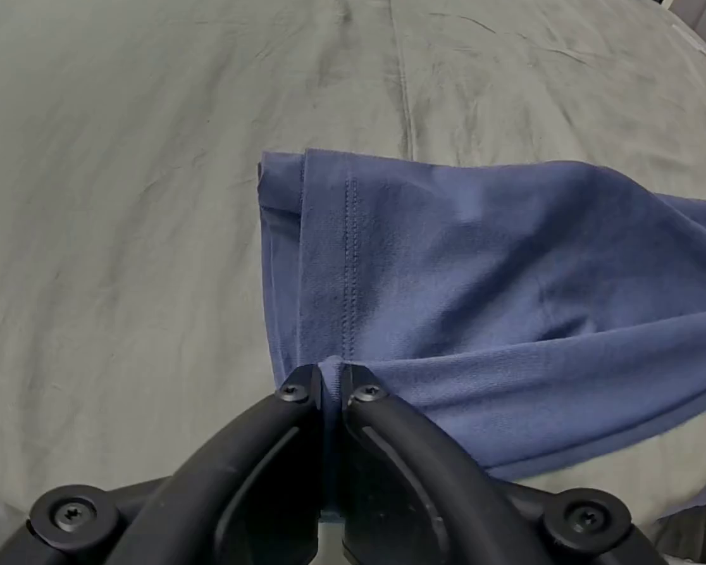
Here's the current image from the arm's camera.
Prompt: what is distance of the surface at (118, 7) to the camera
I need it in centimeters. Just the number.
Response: 21.0

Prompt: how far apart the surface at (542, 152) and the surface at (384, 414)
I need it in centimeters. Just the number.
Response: 19.2

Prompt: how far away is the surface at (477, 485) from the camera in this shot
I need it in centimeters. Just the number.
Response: 6.0

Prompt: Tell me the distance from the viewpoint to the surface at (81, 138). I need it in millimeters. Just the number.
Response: 148

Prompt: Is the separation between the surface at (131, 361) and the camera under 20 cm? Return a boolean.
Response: True

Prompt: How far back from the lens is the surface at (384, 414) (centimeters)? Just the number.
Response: 8.4

